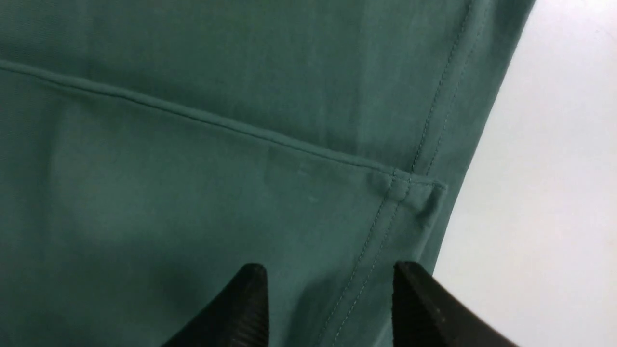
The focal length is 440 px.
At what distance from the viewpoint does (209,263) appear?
0.621 feet

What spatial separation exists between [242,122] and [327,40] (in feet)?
0.150

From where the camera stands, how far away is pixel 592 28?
172 mm

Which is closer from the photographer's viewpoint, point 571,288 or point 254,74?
point 254,74

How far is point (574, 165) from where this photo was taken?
0.189 m

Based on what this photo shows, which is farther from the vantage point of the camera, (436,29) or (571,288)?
(571,288)

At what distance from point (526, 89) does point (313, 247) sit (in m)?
0.110

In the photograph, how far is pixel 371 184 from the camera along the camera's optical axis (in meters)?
0.184

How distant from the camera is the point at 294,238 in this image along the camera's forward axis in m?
0.189

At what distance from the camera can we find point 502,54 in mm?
173

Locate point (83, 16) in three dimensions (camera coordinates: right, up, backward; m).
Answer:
(-0.084, 0.059, -0.158)

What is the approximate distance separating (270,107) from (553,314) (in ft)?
0.547

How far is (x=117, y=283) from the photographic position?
0.622 ft

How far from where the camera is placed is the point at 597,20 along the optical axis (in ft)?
0.562

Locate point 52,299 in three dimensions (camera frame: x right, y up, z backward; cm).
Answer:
(-11.5, -5.1, -19.0)

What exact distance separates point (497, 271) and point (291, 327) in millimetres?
98

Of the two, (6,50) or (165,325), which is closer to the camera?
(6,50)

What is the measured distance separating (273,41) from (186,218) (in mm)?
80

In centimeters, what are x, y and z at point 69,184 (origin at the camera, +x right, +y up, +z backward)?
(-9.9, -0.1, -17.5)

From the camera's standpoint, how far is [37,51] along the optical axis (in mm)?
160

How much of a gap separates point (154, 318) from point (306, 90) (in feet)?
0.397
